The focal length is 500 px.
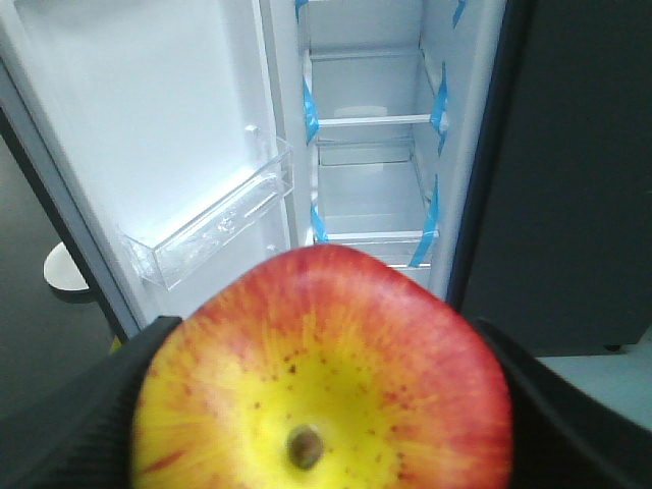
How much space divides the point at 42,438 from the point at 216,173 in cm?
70.7

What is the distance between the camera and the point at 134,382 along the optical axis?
94 mm

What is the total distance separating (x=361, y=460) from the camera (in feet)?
0.264

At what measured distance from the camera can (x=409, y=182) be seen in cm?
139.8

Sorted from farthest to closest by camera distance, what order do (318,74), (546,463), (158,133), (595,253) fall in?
(318,74) > (595,253) > (158,133) > (546,463)

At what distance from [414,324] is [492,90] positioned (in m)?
0.850

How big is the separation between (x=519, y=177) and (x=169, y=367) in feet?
3.040

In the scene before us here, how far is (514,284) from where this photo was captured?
1.135 meters

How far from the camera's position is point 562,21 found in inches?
28.90

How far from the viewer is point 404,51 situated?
4.260 feet

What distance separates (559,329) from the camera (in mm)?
1255

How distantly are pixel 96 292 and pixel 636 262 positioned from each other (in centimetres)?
105.4

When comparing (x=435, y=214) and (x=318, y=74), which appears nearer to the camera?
(x=435, y=214)

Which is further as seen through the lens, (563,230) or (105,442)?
(563,230)

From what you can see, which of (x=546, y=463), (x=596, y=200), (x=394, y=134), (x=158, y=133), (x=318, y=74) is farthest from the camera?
(x=394, y=134)

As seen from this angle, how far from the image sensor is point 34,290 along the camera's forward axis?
159.7cm

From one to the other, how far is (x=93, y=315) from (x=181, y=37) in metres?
1.146

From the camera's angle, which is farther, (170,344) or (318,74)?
(318,74)

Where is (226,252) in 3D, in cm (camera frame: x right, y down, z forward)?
(-16.6, 3.9, 85.4)

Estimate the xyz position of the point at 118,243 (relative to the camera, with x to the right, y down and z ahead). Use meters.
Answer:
(-0.255, 0.018, 0.628)

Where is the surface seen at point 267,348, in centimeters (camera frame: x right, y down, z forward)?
(-1.0, 2.1, 8.9)

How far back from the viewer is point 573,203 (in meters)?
0.967

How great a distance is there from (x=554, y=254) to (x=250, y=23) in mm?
777
